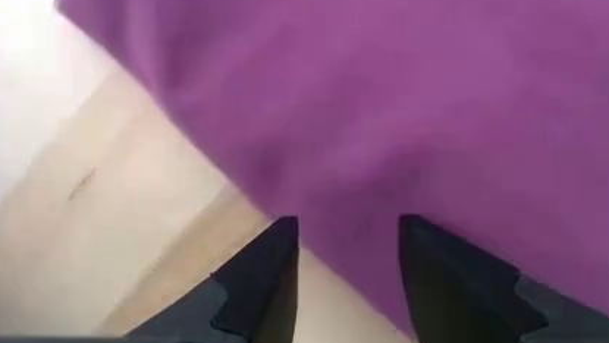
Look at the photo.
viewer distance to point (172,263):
0.133 m
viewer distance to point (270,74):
0.118 m
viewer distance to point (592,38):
0.104 m
